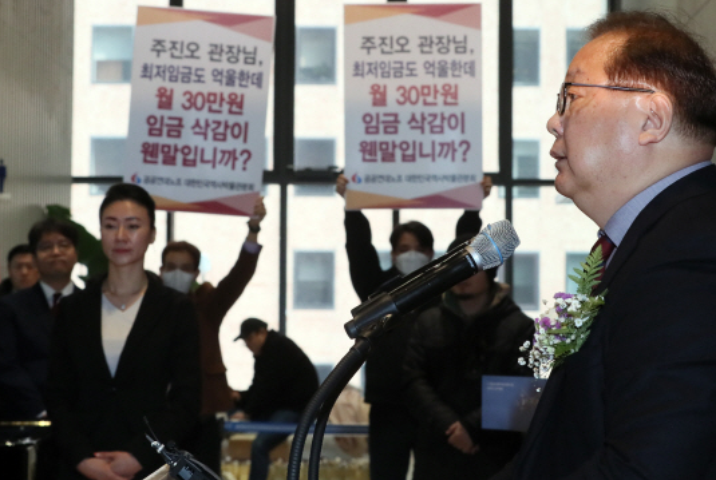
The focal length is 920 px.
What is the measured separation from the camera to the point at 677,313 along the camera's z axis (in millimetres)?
1136

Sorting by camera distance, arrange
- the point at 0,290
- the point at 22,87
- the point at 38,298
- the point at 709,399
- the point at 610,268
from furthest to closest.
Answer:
the point at 22,87 → the point at 0,290 → the point at 38,298 → the point at 610,268 → the point at 709,399

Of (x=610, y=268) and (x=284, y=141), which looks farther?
(x=284, y=141)

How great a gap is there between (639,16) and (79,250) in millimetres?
5738

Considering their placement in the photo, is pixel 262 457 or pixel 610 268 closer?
pixel 610 268

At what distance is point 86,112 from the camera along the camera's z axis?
777 centimetres

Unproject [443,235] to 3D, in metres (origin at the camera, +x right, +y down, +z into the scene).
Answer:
(0.67, -0.03, 7.13)

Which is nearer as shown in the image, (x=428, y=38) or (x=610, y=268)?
(x=610, y=268)

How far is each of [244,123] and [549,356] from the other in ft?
12.4

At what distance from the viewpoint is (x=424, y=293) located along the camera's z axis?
1.26 meters

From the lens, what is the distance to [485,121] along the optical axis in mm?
7284

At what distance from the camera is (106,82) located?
7.69 metres

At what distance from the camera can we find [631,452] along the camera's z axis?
1.10 meters

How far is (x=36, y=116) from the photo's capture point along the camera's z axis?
739 cm

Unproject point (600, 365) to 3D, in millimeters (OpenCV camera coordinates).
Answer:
(341, 177, 1280)

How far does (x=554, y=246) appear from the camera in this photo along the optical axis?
23.5ft

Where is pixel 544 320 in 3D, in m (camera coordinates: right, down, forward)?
(0.28, 0.12, 1.38)

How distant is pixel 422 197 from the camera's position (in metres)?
4.94

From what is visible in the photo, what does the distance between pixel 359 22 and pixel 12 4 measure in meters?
3.35

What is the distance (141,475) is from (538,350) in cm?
182

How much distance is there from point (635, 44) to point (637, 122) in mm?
128

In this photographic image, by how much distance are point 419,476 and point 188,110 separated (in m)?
2.30

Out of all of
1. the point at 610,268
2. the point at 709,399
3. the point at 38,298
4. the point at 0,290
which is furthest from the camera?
the point at 0,290
